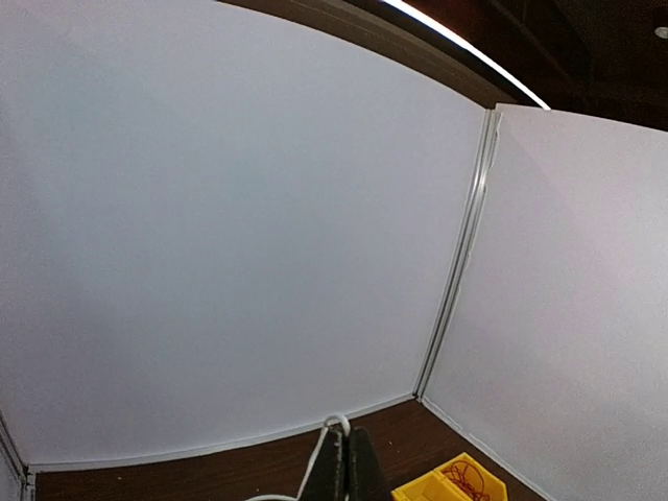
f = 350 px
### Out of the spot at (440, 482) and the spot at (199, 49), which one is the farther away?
spot at (440, 482)

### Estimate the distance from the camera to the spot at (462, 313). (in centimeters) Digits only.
102.3

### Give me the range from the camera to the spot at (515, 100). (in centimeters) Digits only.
356.0

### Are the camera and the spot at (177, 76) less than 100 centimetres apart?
Yes.

